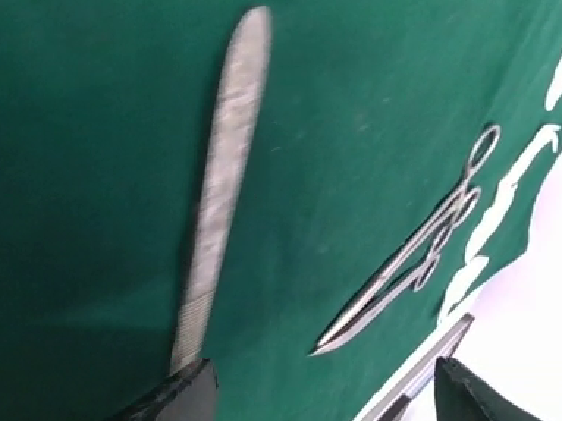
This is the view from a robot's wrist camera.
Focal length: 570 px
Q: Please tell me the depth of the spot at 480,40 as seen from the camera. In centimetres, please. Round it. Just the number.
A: 20
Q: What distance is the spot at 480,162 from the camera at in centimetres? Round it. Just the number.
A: 29
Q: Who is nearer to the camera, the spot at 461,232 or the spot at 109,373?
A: spot at 109,373
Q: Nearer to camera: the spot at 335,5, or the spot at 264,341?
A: spot at 335,5
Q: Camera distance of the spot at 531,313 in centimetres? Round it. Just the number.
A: 68
